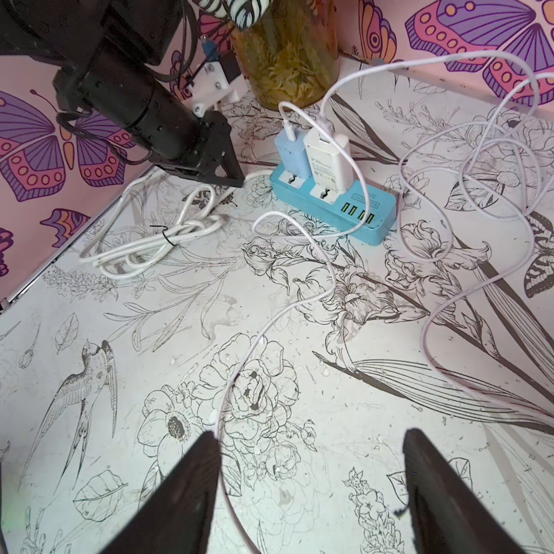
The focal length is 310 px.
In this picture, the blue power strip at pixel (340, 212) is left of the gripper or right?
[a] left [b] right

[b]

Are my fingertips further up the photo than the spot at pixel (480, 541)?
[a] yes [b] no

[a]

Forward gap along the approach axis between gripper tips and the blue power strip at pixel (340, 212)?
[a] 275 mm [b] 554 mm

[a]

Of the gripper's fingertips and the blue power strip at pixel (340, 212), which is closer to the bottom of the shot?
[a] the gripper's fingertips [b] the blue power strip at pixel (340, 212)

[a]

